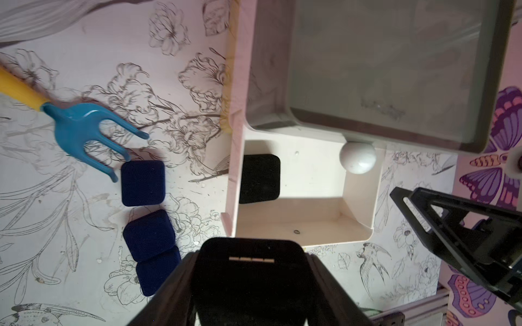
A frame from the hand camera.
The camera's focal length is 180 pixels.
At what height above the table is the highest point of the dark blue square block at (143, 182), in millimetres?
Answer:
about 25 millimetres
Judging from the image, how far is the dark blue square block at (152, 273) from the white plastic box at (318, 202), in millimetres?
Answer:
about 265 millimetres
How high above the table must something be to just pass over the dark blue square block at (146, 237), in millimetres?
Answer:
about 25 millimetres
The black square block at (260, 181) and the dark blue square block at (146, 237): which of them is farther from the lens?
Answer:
the dark blue square block
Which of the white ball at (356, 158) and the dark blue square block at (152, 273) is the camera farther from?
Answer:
the dark blue square block
